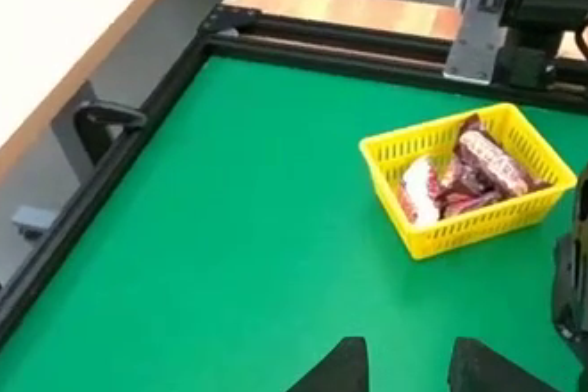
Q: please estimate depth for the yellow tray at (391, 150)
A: roughly 509 mm
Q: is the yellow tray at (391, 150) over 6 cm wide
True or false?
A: true
